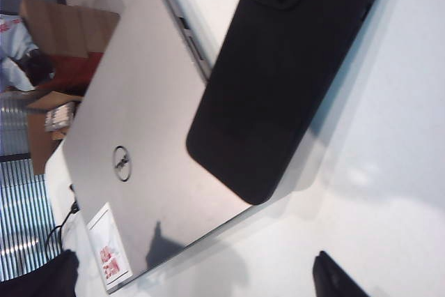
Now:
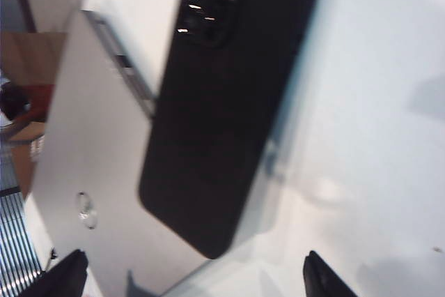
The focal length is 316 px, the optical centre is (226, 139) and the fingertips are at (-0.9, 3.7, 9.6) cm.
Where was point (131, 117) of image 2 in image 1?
[186, 77]
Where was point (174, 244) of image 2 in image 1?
[212, 195]
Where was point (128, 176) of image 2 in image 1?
[173, 130]
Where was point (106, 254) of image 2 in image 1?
[135, 206]
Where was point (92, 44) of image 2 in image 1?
[156, 5]
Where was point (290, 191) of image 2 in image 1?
[330, 157]
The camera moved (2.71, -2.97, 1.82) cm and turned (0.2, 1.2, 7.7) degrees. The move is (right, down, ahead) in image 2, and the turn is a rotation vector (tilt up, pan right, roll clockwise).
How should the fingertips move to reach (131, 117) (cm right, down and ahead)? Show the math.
Same point in image 1: (186, 77)
Lens distortion: small
With the camera's turn undone = (186, 77) rotated by (-0.2, -1.2, -7.7) degrees = (171, 84)
Shift in x = 171 − 131 = 40 px
Pixels from centre = 171 − 226 = -55 px
Depth = (focal length × move right − pixels from centre × move ahead) / shift = (316 × 2.71 − (-55) × 1.82) / 40 = (856.36 − (-100.1)) / 40 = 956.46 / 40 = 23.9 cm
Right of the camera = (x − centre x) × depth / focal length = (131 − 226) × 23.9 / 316 = -7.2 cm
Down from the camera = (y − centre y) × depth / focal length = (117 − 139) × 23.9 / 316 = -1.7 cm
From the fingertips = (right, down, depth) − fingertips = (-7.2, -1.7, 23.9) − (-0.9, 3.7, 9.6) = (-6.3, -5.4, 14.3) cm
Would the fingertips close on that exact spot? no
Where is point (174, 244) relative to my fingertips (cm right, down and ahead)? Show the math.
Same point in image 1: (212, 195)
Lens distortion: small
With the camera's turn undone = (212, 195) rotated by (-0.2, -1.2, -7.7) degrees = (213, 198)
Shift in y = 198 − 244 = -46 px
Pixels from centre = 198 − 139 = 59 px
Depth = (focal length × move down − pixels from centre × move ahead) / shift = (316 × (-2.97) − 59 × 1.82) / (-46) = (-938.52 − 107.38) / (-46) = -1045.9 / (-46) = 22.7 cm
Right of the camera = (x − centre x) × depth / focal length = (174 − 226) × 22.7 / 316 = -3.7 cm
Down from the camera = (y − centre y) × depth / focal length = (244 − 139) × 22.7 / 316 = 7.5 cm
From the fingertips = (right, down, depth) − fingertips = (-3.7, 7.5, 22.7) − (-0.9, 3.7, 9.6) = (-2.8, 3.8, 13.1) cm
Would the fingertips close on that exact spot? no
